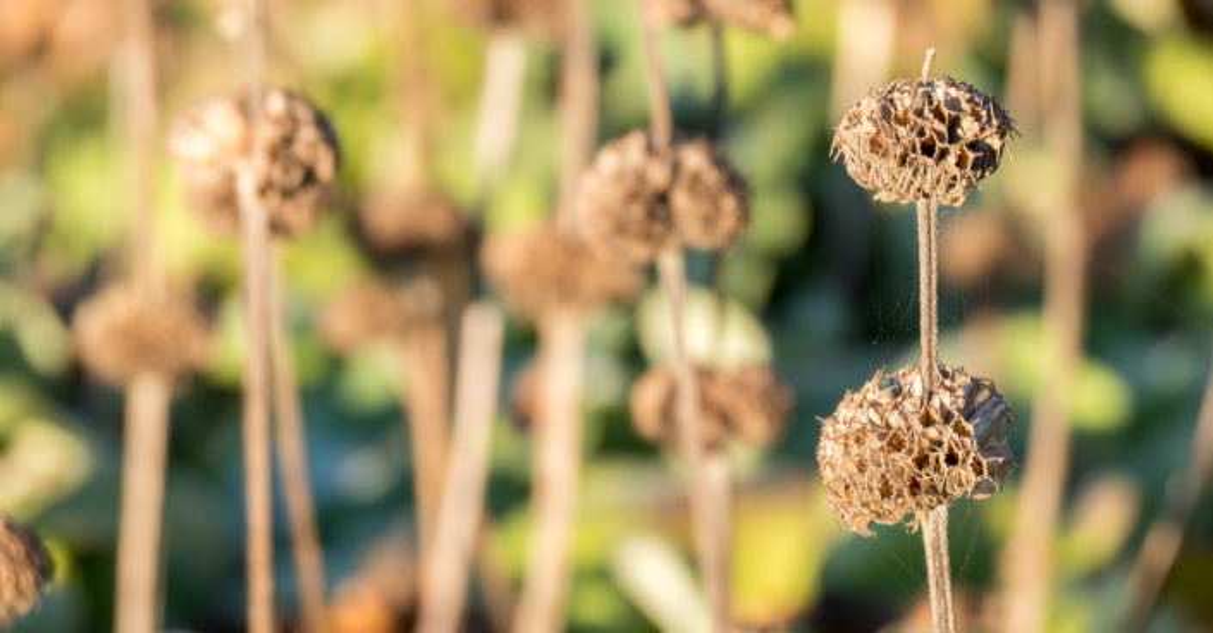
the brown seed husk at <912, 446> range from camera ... 15.3 inches
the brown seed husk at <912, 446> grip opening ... 1.6 inches
